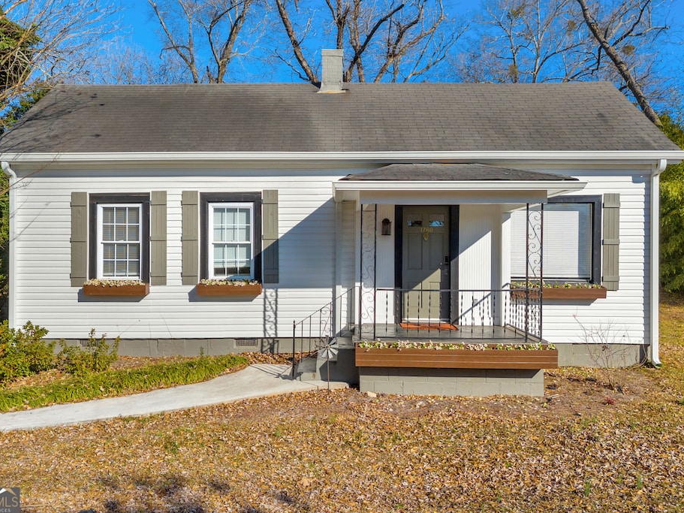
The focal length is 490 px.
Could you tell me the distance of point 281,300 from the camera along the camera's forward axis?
25.9ft

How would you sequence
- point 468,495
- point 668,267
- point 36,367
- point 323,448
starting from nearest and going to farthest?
1. point 468,495
2. point 323,448
3. point 36,367
4. point 668,267

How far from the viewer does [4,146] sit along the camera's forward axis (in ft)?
25.5

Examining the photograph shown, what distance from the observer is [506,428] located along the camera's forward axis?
16.9 ft

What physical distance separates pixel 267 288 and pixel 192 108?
3.98m

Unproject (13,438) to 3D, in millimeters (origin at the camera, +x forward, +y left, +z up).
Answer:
(4781, 3286, -1819)

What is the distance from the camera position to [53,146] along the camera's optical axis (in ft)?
25.6

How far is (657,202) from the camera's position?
25.2ft

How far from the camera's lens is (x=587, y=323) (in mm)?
7841

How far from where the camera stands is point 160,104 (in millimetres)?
9388

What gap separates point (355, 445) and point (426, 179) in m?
3.49

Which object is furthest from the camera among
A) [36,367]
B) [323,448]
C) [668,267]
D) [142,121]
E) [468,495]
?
[668,267]

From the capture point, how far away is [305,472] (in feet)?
13.6

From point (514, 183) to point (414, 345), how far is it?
2.42 m

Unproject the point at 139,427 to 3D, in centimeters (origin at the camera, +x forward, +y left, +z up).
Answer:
(509, 215, -181)

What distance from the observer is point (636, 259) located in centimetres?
784

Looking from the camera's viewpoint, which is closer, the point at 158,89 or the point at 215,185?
the point at 215,185

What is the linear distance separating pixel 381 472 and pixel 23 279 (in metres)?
6.76

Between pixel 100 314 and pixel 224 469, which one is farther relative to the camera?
pixel 100 314

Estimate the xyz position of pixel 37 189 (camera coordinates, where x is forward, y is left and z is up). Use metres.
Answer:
(7.79, 4.96, 1.09)

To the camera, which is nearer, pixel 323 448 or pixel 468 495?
pixel 468 495

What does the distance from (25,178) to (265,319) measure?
4.52 metres

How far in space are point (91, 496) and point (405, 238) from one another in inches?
218
